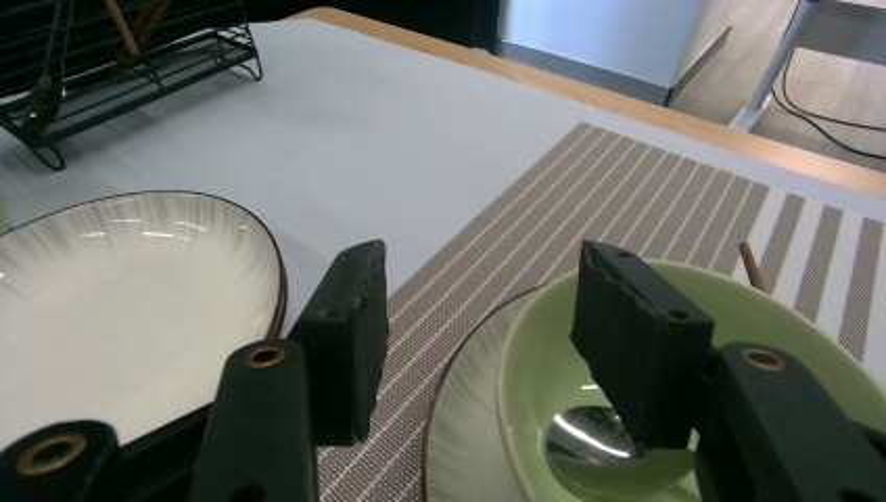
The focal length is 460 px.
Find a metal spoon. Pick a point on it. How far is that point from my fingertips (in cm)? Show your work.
Where the fingertips would meet: pixel (477, 275), depth ~ 11.2 cm
Metal spoon: pixel (594, 434), depth ~ 17.6 cm
Ahead = object depth - fingertip depth = 17.6 - 11.2 = 6.4 cm
Right of the fingertips ~ 5.1 cm
Down from the fingertips ~ 6.5 cm
Total distance = sqrt(ahead**2 + right**2 + down**2) = sqrt(6.4**2 + 5.1**2 + 6.5**2) = 10.5 cm
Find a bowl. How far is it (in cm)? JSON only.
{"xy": [755, 323], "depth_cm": 16.9}
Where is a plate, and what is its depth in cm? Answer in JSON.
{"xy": [460, 419], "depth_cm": 18.5}
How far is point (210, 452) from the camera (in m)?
0.05
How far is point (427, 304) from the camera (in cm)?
25.7
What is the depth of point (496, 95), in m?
0.43
